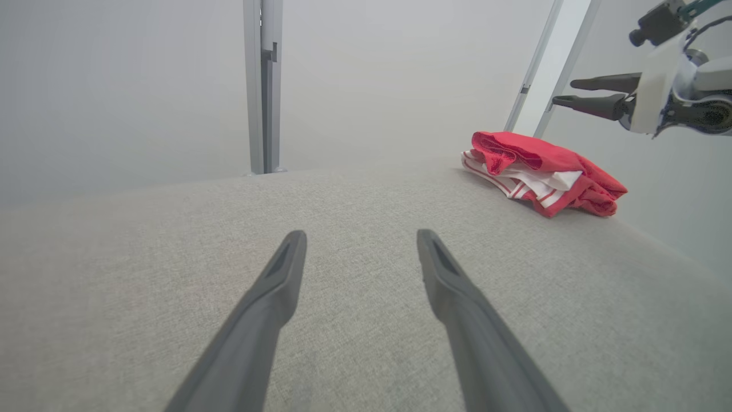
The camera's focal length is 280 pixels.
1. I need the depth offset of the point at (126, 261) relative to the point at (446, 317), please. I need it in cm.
11.0
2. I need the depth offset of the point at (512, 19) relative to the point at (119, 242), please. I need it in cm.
65.2
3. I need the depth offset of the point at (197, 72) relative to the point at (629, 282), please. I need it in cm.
21.6
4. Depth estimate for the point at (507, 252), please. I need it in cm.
26.5
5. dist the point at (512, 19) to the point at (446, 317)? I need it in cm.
106.7
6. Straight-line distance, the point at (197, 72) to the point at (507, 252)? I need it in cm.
54.7
